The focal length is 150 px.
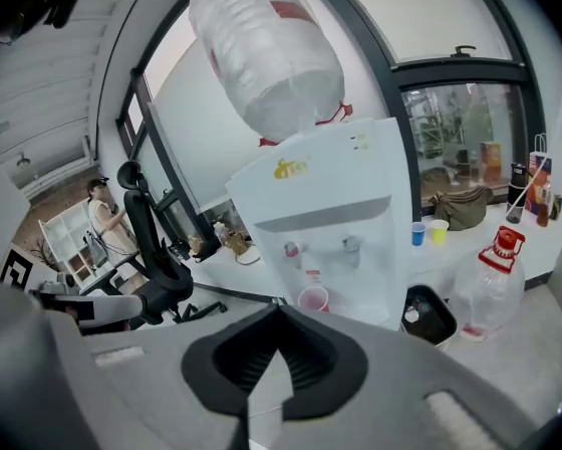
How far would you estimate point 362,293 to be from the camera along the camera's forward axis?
306 millimetres

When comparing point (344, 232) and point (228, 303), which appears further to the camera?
point (228, 303)

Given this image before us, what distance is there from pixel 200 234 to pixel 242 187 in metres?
1.434

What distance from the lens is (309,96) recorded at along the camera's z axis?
20.2 centimetres

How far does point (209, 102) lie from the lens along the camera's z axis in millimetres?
834

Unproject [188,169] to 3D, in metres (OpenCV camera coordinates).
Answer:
(-0.848, -0.520, 1.225)

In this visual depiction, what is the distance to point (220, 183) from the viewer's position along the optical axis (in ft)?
3.762

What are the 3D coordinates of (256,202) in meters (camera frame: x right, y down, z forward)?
(-0.045, -0.041, 0.273)

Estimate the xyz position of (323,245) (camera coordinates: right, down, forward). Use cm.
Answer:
(8.6, 4.1, 29.7)

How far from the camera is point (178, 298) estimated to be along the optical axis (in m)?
0.747

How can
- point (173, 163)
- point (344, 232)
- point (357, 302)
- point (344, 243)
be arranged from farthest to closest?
1. point (173, 163)
2. point (357, 302)
3. point (344, 232)
4. point (344, 243)

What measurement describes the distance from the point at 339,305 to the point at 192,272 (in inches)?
62.73

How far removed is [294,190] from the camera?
0.230 m

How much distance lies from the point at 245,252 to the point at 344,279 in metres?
0.870

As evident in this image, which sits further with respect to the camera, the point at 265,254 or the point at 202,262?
the point at 202,262

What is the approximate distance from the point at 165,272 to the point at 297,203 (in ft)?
2.915

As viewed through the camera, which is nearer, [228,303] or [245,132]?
[245,132]

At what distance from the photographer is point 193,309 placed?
3.916 feet

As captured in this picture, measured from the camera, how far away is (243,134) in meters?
0.871

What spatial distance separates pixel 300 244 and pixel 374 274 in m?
0.163

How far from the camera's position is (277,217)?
0.270 m

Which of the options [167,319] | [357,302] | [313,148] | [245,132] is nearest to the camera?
[313,148]

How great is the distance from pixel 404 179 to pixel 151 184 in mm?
2472
